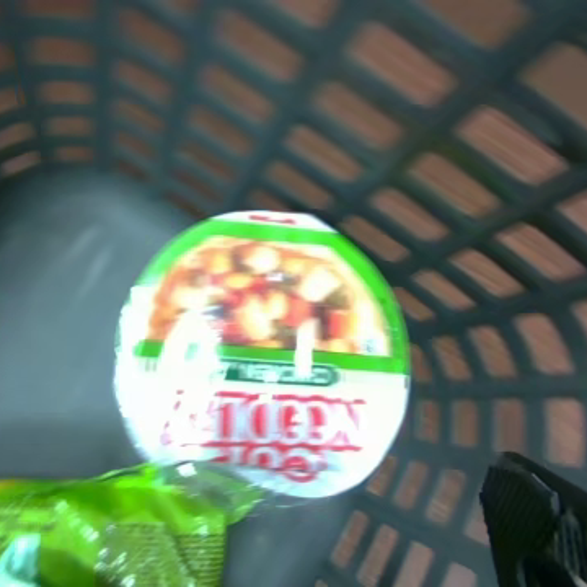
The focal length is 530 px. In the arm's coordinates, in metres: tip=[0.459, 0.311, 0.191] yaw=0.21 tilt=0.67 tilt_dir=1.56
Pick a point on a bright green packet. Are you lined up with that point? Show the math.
Bright green packet: at (123, 529)
Spot straight below the gripper: (182, 450)
Gap right in the image ≈ -0.016 m
Gap up in the image ≈ -0.037 m
Image right, in the arm's axes = (cos(yaw), sin(yaw)) = (cos(0.21), sin(0.21)) = (0.978, 0.208)
Image up, in the arm's axes = (-sin(yaw), cos(yaw)) = (-0.208, 0.978)
Move = gap right × image right + gap up × image up = -0.016 × (0.978, 0.208) + (-0.037) × (-0.208, 0.978) = (-0.008, -0.040) m
New position = tip + move = (0.459, 0.311) + (-0.008, -0.040) = (0.451, 0.271) m
Length of the move = √((-0.008)² + (-0.040)²) = 0.041 m
Lined up (within 0.02 m)? 0.041 ≥ 0.02, so no
